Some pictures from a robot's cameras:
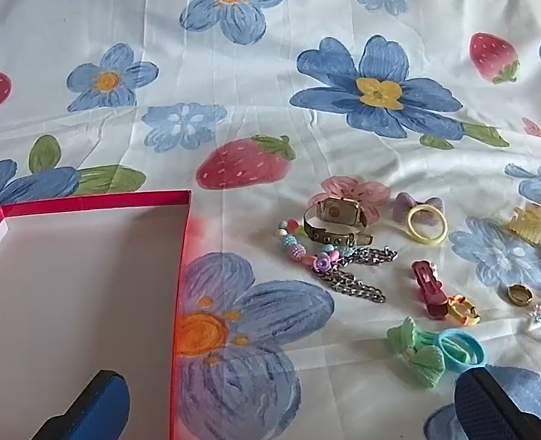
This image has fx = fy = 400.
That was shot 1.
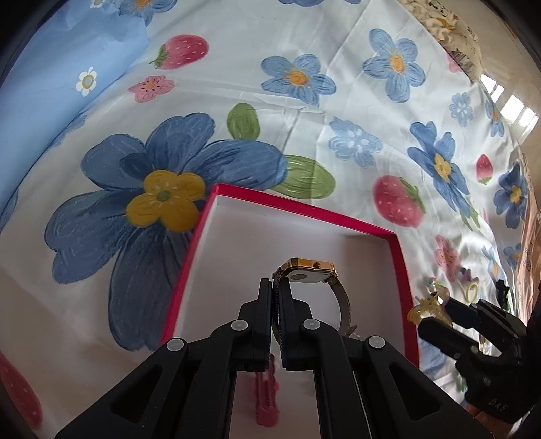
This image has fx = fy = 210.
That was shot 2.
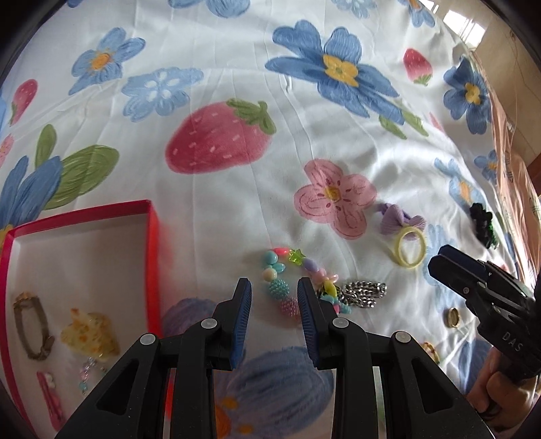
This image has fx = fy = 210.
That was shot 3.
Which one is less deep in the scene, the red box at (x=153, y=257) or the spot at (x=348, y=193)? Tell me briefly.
Going with the red box at (x=153, y=257).

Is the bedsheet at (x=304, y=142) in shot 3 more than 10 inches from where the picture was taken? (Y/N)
N.

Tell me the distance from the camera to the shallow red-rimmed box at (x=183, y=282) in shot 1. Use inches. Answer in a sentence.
It's about 11.4 inches away.

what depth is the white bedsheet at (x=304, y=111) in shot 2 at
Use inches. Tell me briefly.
About 12.0 inches.

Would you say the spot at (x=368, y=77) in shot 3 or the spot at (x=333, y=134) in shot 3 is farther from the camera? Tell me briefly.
The spot at (x=368, y=77) in shot 3.

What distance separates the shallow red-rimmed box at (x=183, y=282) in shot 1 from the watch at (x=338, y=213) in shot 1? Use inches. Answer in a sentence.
I get 6.1 inches.

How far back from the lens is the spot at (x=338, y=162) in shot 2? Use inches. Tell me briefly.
Maybe 12.1 inches.

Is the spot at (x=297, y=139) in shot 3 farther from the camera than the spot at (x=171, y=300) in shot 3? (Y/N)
Y.

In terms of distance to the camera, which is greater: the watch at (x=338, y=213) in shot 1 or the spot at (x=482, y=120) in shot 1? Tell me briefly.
The spot at (x=482, y=120) in shot 1, by depth.

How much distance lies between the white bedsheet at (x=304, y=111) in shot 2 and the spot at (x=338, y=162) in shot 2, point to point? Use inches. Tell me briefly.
Estimated: 4.0 inches.

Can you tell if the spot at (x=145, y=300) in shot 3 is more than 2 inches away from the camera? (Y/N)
Y.

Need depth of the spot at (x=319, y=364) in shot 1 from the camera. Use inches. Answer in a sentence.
I'd say 8.8 inches.

